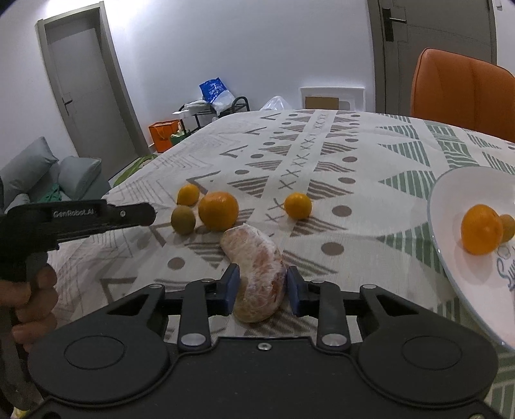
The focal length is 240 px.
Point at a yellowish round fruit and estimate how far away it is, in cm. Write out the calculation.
Pixel: (183, 217)
Edge pixels: (183, 205), (183, 235)
Apparent size = 235 - 205 = 30 px
Physical size ~ 2.9 cm
Depth = focal length * physical size / apparent size = 240 * 2.9 / 30 = 23.2 cm
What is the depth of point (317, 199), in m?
0.234
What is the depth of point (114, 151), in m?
2.241
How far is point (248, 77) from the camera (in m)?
1.661
